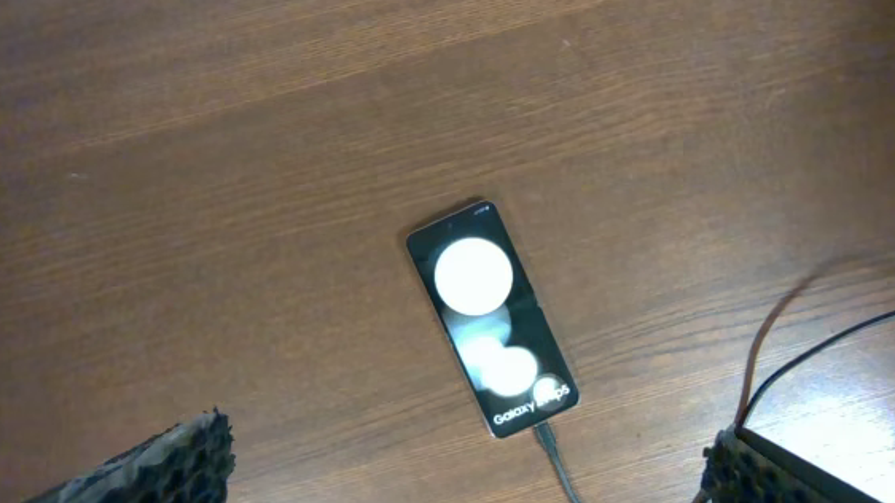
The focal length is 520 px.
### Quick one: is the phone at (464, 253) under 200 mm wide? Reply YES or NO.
YES.

